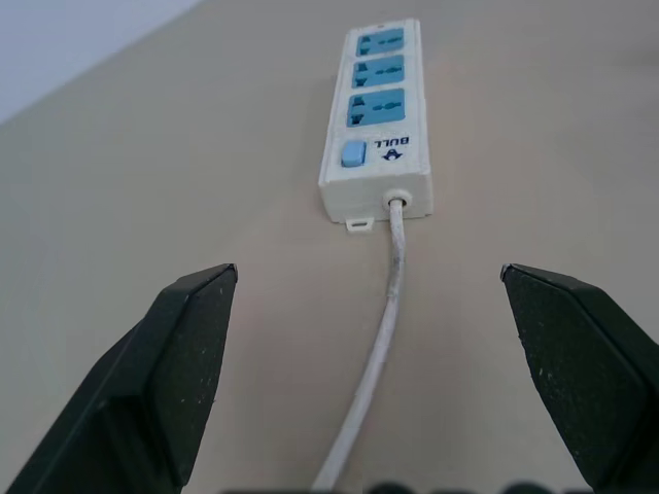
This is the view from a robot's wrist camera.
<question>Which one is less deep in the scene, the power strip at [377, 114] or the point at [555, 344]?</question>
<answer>Looks like the point at [555, 344].</answer>
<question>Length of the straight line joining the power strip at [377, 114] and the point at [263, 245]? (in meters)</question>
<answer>Close to 0.095 meters.</answer>
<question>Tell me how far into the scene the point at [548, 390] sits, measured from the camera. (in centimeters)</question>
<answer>Roughly 8.3 centimeters.</answer>
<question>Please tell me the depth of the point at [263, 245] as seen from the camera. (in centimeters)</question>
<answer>I'd say 22.3 centimeters.</answer>
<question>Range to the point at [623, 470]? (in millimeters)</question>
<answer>Its depth is about 63 millimeters.</answer>
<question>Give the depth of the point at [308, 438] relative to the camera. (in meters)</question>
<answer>About 0.153 meters from the camera.</answer>
